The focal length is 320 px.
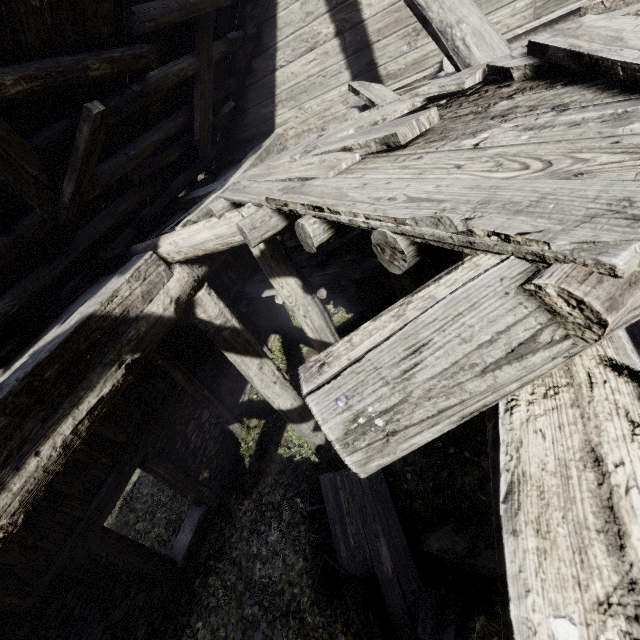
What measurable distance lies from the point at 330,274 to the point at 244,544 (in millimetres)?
6869

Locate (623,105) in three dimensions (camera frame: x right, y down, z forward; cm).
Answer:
(131, -93, 138)

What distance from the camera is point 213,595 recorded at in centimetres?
729

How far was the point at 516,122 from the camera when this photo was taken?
175 centimetres

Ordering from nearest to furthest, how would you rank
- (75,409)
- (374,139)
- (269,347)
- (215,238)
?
(374,139) < (75,409) < (215,238) < (269,347)

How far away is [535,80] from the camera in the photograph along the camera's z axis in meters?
2.24

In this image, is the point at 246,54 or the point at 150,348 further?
the point at 246,54

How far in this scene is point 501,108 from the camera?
2.05 meters

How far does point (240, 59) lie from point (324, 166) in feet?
18.4

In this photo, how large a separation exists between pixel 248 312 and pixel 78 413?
6688 mm

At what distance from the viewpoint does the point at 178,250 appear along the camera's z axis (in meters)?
4.16

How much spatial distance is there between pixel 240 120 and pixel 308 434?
7.32 metres

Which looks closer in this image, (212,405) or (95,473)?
(95,473)

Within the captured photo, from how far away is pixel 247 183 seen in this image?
12.3ft

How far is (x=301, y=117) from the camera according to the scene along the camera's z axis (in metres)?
6.95

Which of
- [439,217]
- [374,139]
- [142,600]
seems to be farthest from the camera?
[142,600]

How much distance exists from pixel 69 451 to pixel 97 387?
612 millimetres

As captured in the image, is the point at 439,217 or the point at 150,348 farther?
the point at 150,348

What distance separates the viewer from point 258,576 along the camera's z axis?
713 centimetres

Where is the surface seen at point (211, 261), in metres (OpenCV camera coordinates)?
(-1.68, -0.91, 4.96)

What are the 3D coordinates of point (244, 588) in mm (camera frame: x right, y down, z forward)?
(-1676, 5959, 7102)

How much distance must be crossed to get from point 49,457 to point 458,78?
502 centimetres

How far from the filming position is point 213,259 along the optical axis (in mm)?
5000
